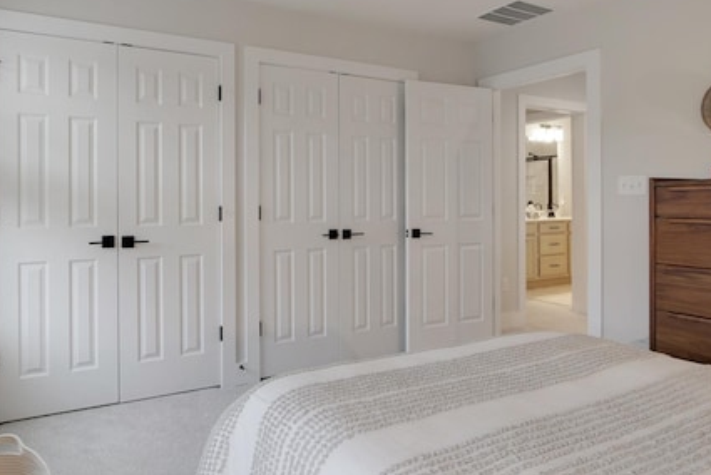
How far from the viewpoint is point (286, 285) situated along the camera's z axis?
11.0 ft

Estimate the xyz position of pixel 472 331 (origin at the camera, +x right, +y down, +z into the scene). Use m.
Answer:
(0.89, 0.72, 4.09)

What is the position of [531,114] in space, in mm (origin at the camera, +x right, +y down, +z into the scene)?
(2238, -1613, 6637)

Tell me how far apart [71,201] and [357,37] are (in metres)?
2.24

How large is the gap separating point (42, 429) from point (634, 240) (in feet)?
11.6

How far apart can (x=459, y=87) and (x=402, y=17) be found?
740 mm

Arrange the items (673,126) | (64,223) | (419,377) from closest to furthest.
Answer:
1. (419,377)
2. (64,223)
3. (673,126)

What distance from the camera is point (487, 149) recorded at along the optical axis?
409cm

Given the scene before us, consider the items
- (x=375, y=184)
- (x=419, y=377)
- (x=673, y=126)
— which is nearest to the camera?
(x=419, y=377)

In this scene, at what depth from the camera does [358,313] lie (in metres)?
3.66

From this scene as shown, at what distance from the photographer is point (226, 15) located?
9.84ft

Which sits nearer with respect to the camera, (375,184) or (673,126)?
(673,126)

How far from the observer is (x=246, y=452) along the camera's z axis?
146 cm

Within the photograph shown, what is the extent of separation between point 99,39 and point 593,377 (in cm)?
282

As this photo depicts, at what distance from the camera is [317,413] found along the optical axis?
135 cm

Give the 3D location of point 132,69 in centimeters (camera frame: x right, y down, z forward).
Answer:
(-129, -98, 270)

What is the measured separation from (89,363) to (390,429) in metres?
2.15

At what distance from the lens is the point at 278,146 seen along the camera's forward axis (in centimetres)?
324

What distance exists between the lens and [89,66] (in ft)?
8.46

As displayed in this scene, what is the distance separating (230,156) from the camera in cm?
304

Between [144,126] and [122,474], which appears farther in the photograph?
[144,126]

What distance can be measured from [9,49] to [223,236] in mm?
1553
